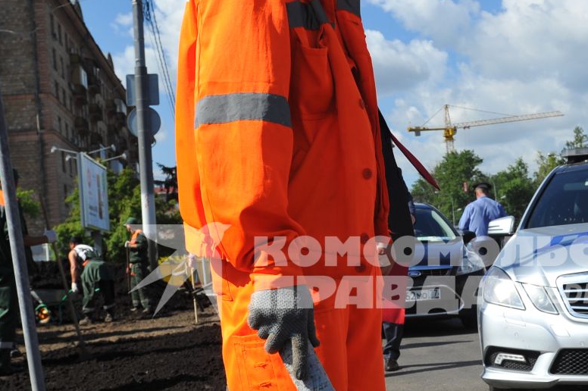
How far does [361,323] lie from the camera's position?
255 cm

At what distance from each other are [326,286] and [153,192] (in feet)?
62.2

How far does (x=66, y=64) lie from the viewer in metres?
78.2

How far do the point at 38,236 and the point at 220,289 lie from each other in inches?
381

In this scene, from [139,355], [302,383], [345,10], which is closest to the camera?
[302,383]

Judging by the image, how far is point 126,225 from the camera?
2782 centimetres

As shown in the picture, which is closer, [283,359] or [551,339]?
[283,359]

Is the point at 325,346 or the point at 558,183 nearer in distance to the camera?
the point at 325,346

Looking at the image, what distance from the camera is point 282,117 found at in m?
2.31

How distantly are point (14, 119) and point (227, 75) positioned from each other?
7004cm

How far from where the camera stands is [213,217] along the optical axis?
2.35 m

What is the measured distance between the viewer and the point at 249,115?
7.50ft

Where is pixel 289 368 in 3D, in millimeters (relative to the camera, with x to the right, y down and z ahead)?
(-10, 362, 2238)

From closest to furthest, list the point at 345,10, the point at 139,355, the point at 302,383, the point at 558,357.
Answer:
the point at 302,383, the point at 345,10, the point at 558,357, the point at 139,355

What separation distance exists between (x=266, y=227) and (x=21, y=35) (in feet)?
233

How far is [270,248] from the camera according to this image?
7.50 ft

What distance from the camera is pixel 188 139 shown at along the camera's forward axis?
98.3 inches

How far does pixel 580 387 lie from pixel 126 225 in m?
22.1

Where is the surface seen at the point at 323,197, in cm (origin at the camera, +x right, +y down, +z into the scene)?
(7, 1, 245)

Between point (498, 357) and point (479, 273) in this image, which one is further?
point (479, 273)

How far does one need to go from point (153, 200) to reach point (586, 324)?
16093 millimetres

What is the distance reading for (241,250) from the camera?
2.29m

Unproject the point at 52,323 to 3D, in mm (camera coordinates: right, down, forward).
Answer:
(-3996, 2161, 18340)
